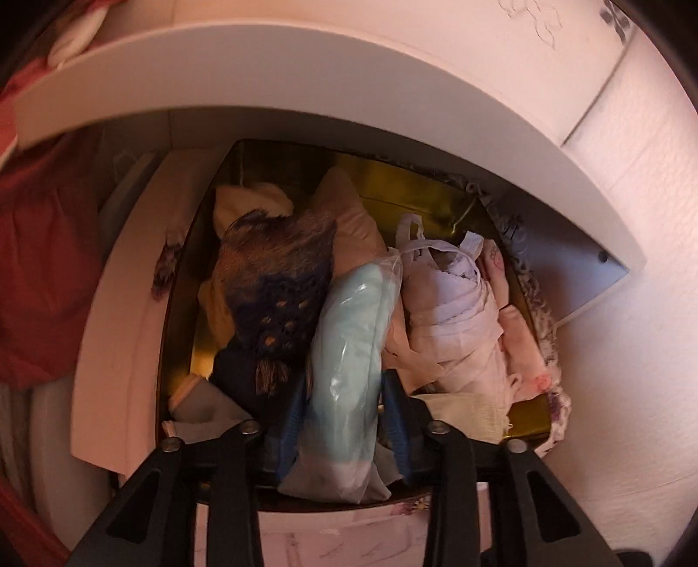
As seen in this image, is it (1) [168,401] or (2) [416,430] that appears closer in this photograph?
(2) [416,430]

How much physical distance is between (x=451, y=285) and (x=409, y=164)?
0.784 feet

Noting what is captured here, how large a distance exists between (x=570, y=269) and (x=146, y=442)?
47.3 centimetres

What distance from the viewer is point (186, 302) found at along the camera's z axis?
162 mm

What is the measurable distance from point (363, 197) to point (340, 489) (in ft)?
0.928

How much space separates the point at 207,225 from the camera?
186mm

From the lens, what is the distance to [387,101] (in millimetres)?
64

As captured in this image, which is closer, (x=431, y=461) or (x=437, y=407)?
(x=431, y=461)

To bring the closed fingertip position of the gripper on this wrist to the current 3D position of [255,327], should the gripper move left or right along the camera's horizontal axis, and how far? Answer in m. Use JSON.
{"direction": "left", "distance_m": 0.043}

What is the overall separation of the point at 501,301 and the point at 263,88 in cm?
24.0

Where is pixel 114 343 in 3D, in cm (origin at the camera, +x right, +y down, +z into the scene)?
(-18.0, 3.6, 15.2)

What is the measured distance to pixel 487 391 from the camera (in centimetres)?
16.1

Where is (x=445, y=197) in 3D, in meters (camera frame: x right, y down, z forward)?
(0.118, -0.119, 0.296)

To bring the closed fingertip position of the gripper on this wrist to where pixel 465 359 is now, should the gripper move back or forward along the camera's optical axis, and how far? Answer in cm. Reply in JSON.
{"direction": "forward", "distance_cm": 3.1}

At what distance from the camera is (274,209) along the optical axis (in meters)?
0.188

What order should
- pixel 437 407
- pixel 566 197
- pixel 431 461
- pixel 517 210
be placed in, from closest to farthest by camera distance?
pixel 431 461 < pixel 566 197 < pixel 437 407 < pixel 517 210

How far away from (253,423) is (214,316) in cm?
11.2

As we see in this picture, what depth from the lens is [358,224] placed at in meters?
0.191

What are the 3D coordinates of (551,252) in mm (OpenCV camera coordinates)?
(287, -62, 298)

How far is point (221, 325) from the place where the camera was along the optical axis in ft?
0.524

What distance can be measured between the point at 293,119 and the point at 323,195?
0.481 feet

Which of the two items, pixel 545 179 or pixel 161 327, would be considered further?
pixel 161 327

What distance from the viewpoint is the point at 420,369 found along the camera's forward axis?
16.0 cm

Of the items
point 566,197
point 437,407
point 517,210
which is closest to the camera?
point 566,197

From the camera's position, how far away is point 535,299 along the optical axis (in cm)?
30.9

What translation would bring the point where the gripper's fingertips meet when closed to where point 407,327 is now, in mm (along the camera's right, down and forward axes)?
(41, -14, 47)

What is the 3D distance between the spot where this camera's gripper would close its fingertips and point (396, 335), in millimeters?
45
